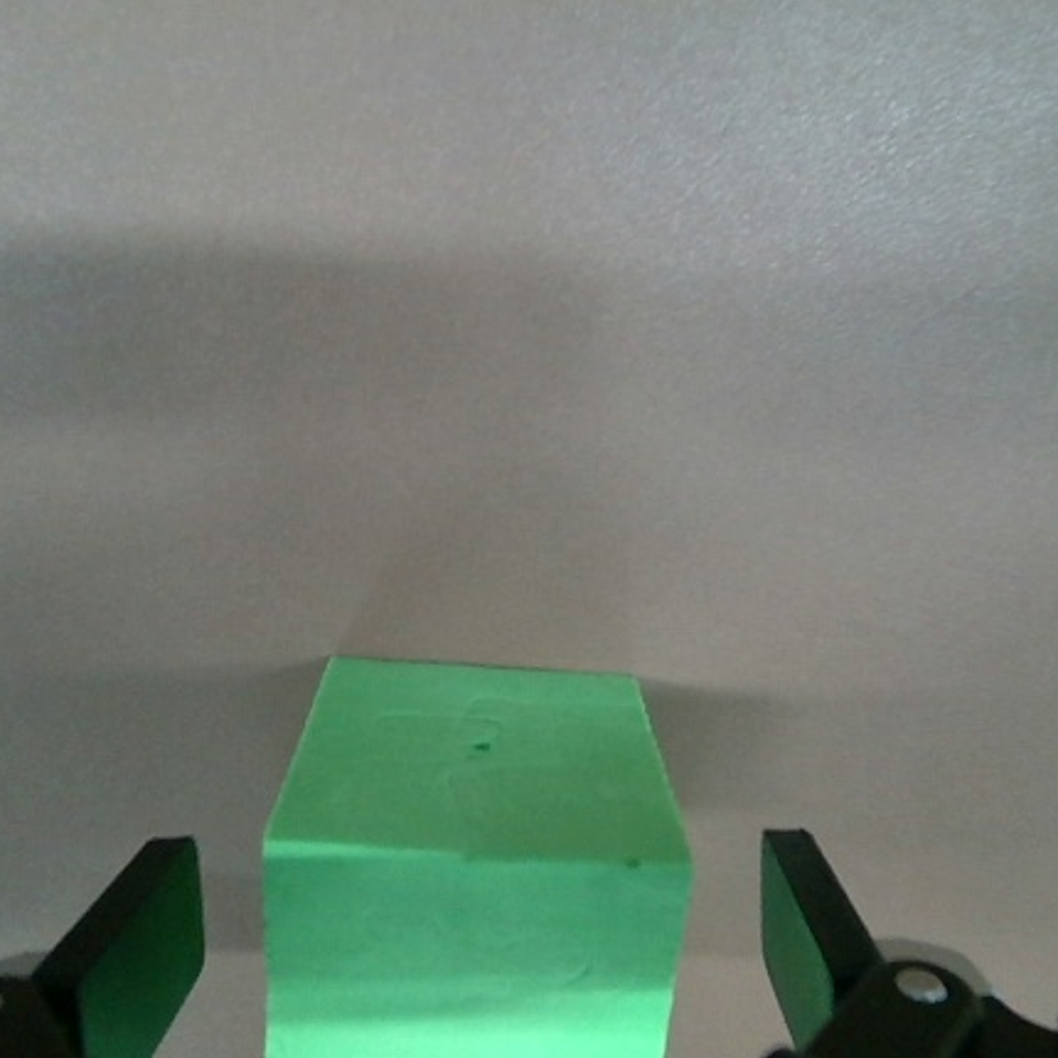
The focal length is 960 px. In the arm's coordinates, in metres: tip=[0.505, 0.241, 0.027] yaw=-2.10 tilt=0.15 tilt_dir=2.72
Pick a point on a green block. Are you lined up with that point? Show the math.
Green block: at (481, 867)
Going straight down, the gripper lands at: (482, 849)
Gap right in the picture: about 0.002 m
Gap up in the picture: about 0.019 m
Picture right, in the arm's axes = (cos(yaw), sin(yaw)) = (cos(-2.10), sin(-2.10)) = (-0.505, -0.863)
Picture up, in the arm's axes = (-sin(yaw), cos(yaw)) = (0.863, -0.505)
Move = gap right * picture right + gap up * picture up = 0.002 * (-0.505, -0.863) + 0.019 * (0.863, -0.505) = (0.015, -0.011) m
New position = tip + move = (0.505, 0.241) + (0.015, -0.011) = (0.520, 0.230) m
Length of the move = sqrt(0.015^2 + (-0.011)^2) = 0.019 m
Lined up (within 0.02 m)? 0.019 < 0.02, so yes
